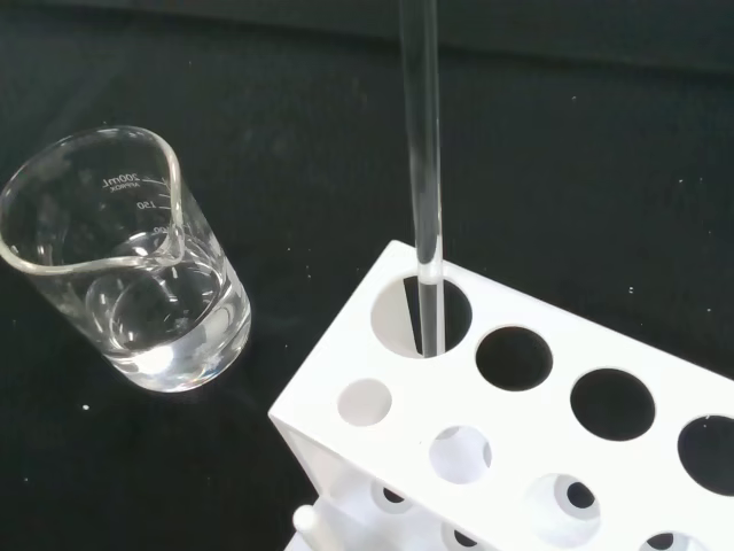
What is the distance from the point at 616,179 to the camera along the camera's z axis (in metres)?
0.341

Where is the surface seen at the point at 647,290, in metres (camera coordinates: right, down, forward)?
(0.120, 0.006, 0.305)

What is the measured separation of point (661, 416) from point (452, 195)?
7.34 inches

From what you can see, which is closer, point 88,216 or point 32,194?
point 32,194

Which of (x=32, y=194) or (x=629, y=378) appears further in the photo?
(x=32, y=194)

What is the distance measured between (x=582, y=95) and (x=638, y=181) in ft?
0.211

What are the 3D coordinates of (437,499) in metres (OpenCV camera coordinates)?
(0.017, 0.057, 0.179)

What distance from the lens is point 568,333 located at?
0.657 ft

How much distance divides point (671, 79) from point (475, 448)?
269 millimetres

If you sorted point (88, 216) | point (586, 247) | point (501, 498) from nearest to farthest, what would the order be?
point (501, 498) < point (88, 216) < point (586, 247)

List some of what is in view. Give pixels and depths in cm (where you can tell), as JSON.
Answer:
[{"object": "white test tube rack", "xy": [539, 437], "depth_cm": 18.5}, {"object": "glass rod", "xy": [422, 171]}]

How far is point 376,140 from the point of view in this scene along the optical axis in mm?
378

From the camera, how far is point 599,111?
367 millimetres

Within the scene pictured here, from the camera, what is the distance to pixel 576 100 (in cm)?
37.4

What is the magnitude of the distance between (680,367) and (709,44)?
0.264 meters

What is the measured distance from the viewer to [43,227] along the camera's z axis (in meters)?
0.265

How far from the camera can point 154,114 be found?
1.357ft

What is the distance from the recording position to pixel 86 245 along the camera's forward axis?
290 millimetres
